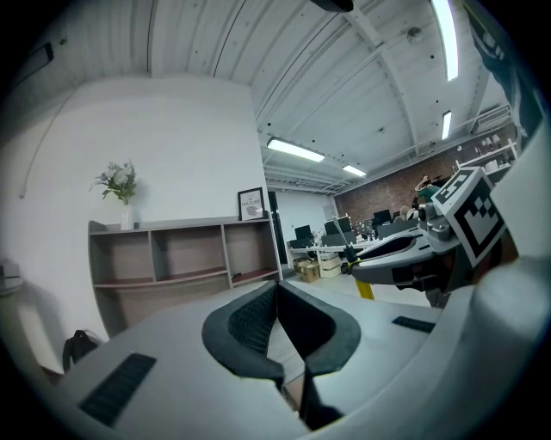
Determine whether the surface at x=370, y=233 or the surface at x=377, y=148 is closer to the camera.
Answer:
the surface at x=370, y=233
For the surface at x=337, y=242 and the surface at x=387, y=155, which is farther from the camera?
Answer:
the surface at x=387, y=155
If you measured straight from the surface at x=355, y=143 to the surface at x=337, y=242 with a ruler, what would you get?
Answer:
238 cm
